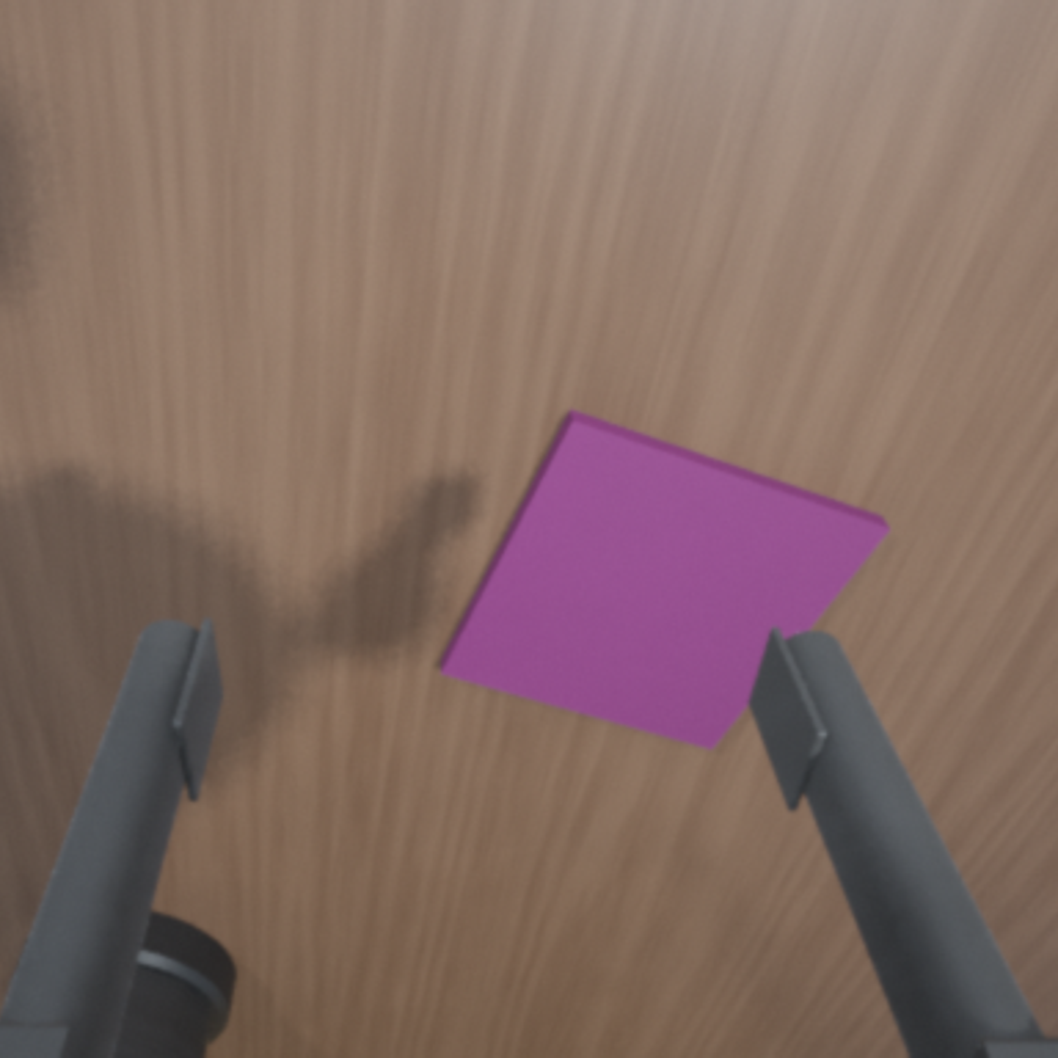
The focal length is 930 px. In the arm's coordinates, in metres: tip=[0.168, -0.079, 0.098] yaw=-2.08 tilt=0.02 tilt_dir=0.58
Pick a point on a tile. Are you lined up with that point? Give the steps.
Tile: at (651, 582)
Where the gripper would land: (469, 317)
Error right in the picture ≈ 0.055 m
Error up in the picture ≈ -0.076 m
Picture right, in the arm's axes = (cos(yaw), sin(yaw)) = (cos(-2.08), sin(-2.08)) = (-0.487, -0.873)
Picture up, in the arm's axes = (-sin(yaw), cos(yaw)) = (0.873, -0.487)
Move = error right × picture right + error up × picture up = 0.055 × (-0.487, -0.873) + (-0.076) × (0.873, -0.487) = (-0.093, -0.011) m
New position = tip + move = (0.168, -0.079) + (-0.093, -0.011) = (0.075, -0.090) m
Distance to move = √((-0.093)² + (-0.011)²) = 0.094 m
Lined up (within 0.02 m)? 0.094 ≥ 0.02, so no
